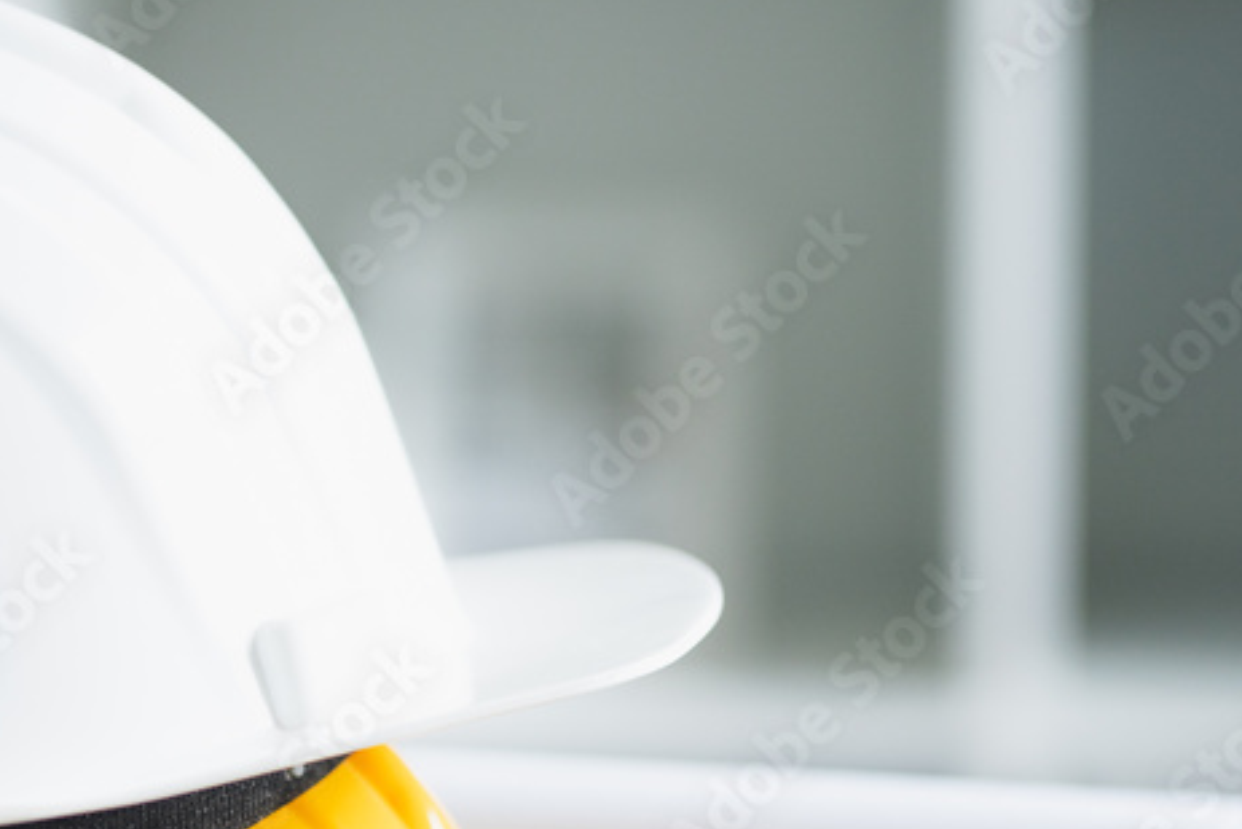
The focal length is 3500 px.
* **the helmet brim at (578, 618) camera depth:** 76 cm.
